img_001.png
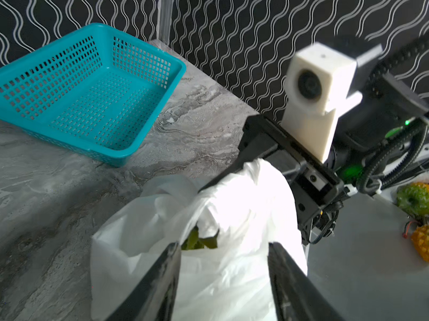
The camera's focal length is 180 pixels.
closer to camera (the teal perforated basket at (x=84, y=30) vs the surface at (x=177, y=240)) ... the surface at (x=177, y=240)
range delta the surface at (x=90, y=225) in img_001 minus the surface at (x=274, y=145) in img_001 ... 19 cm
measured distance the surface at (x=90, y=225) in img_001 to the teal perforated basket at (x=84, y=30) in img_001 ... 44 cm
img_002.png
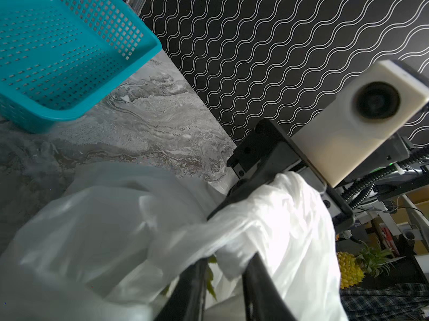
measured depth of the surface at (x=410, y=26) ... 41 cm
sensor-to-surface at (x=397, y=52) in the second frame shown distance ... 44 cm
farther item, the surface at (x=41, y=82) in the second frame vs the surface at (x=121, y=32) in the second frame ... the surface at (x=121, y=32) in the second frame
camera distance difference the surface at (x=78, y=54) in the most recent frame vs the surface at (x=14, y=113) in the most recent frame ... 15 cm
